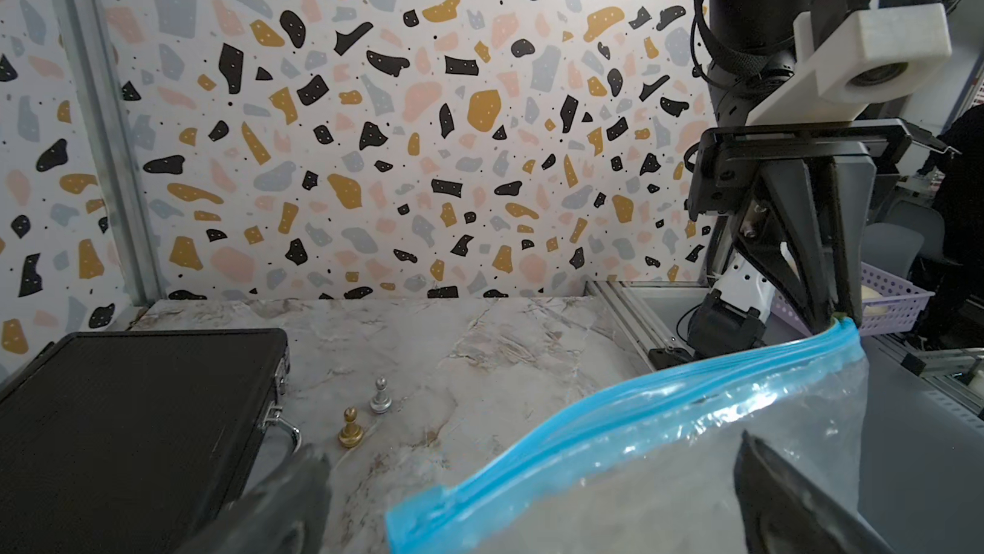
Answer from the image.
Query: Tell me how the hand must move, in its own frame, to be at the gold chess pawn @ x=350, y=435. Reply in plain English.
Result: The fingertips will meet the gold chess pawn @ x=350, y=435 after a gripper-frame move of 189 mm left, 285 mm down and 228 mm forward.
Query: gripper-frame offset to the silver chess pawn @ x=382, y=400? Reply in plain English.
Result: The TCP reaches the silver chess pawn @ x=382, y=400 after a tool-frame translation of 171 mm left, 291 mm down and 276 mm forward.
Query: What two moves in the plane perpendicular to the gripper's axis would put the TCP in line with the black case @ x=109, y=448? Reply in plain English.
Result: To line the gripper up with the black case @ x=109, y=448 in its own frame, it should move 335 mm left and 203 mm down.
